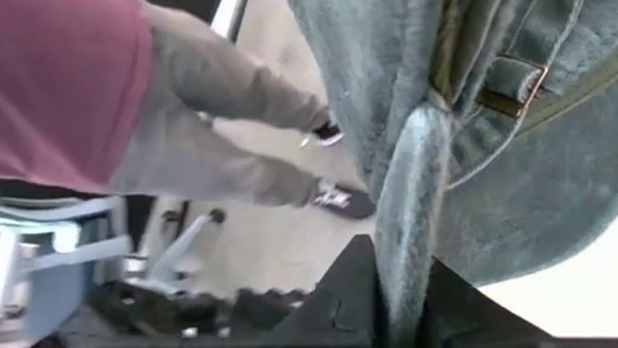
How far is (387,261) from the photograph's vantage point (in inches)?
2.90

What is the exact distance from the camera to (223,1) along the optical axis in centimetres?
222.5

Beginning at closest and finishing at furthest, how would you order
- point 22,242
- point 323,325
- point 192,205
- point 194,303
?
point 323,325 → point 194,303 → point 22,242 → point 192,205

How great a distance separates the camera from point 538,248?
0.512ft

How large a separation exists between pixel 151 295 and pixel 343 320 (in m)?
0.436

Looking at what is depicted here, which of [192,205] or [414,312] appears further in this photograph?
[192,205]

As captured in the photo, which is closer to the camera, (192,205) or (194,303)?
(194,303)

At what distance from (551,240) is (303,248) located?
4.852ft

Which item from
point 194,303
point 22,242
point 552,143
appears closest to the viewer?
point 552,143

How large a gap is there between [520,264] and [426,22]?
0.126 metres

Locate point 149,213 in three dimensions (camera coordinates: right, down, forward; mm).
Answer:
(-823, 205, 2200)

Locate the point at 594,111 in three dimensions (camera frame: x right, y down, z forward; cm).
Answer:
(10.5, -2.3, 14.5)

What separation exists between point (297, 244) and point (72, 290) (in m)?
0.832

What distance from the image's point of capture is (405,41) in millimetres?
70

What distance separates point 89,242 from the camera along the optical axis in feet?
4.868

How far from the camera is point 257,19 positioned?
2.155 m

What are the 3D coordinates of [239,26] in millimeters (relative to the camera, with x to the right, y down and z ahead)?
(-364, -782, 2237)

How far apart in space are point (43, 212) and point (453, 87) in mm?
1631

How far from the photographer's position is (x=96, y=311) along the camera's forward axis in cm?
40.4

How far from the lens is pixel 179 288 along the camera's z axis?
81.75 inches

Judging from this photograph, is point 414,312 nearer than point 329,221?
Yes

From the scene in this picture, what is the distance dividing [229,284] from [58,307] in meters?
0.641

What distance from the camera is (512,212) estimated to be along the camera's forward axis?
15.5cm
